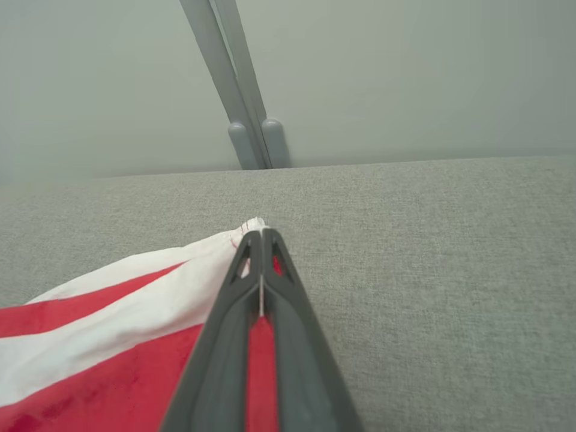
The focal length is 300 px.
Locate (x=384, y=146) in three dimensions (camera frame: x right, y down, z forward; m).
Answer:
(0.171, -0.125, 0.552)

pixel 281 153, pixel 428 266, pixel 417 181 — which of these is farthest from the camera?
pixel 281 153

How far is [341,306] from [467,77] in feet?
1.35

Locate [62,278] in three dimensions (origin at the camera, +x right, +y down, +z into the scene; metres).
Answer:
(-0.194, 0.055, 0.233)

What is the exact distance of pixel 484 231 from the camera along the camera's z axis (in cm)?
20.9

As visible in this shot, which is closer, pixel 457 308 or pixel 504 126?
pixel 457 308

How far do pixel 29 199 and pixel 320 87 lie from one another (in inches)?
17.45

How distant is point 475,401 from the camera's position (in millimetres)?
151

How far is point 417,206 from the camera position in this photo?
0.23m

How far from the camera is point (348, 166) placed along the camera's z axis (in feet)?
0.90

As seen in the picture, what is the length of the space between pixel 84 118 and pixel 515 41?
0.75 m

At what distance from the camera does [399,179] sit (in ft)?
0.83

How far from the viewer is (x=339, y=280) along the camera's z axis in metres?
0.20

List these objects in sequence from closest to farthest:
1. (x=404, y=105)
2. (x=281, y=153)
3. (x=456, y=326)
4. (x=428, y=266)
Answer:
(x=456, y=326) → (x=428, y=266) → (x=404, y=105) → (x=281, y=153)

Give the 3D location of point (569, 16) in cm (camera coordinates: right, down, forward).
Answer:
(32.6, -23.2, 36.1)

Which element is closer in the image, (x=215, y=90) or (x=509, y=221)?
(x=509, y=221)

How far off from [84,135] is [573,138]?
3.020 feet

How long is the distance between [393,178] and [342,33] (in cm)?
26.6

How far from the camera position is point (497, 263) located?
192 mm

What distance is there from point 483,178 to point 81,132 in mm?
753

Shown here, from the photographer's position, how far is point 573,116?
45.8 centimetres

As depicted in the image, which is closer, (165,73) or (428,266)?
(428,266)

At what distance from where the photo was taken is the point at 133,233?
254 millimetres
